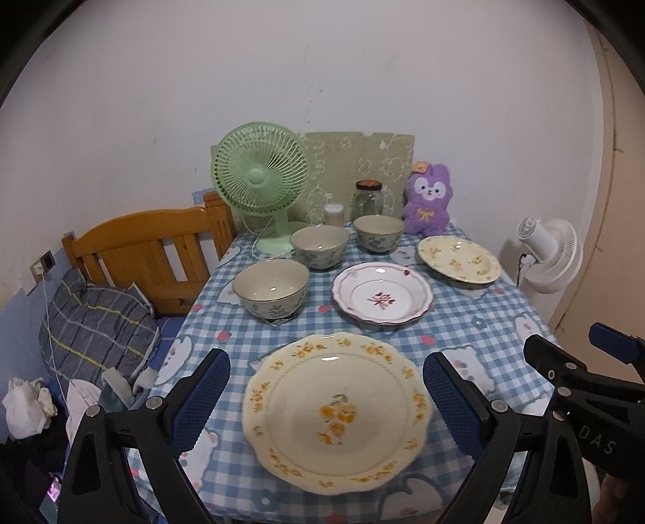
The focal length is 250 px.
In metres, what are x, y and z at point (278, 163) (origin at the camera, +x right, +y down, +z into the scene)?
(-0.091, -0.231, 0.440)

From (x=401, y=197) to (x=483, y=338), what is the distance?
50.5cm

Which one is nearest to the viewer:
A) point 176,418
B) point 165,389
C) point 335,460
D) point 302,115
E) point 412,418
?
point 176,418

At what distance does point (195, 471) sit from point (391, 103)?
2.832ft

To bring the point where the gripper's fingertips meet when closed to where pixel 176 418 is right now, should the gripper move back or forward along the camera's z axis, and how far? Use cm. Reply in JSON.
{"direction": "back", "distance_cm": 6.8}

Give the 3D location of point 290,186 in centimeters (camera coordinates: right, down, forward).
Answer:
(-7.2, -19.6, 48.1)

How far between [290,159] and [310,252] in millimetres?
193

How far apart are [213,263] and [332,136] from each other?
0.572 metres

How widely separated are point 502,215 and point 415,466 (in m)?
0.887

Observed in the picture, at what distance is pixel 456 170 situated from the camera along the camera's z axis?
2.124 feet

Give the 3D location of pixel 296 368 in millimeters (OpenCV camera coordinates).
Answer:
(-39, 114, 312)

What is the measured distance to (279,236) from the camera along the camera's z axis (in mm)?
638

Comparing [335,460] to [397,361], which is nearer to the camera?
[335,460]

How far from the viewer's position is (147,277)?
81.1cm

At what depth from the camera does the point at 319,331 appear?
0.390 meters

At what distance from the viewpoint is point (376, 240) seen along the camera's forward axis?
1.741ft

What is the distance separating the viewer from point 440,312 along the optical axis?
407 millimetres

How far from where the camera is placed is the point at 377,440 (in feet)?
0.759

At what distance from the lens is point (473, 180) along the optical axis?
66.2 cm

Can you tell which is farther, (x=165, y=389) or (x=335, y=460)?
(x=165, y=389)

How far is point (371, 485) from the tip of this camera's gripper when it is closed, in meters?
0.165

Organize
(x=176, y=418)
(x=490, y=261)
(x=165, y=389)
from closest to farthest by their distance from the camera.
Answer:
(x=176, y=418) < (x=165, y=389) < (x=490, y=261)

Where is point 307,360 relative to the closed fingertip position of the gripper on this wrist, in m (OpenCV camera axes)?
(-0.024, 0.071, 0.191)

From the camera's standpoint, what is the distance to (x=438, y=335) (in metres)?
0.365

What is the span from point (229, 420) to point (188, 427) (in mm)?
241

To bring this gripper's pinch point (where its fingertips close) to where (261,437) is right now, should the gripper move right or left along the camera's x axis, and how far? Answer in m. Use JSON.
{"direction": "left", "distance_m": 0.069}
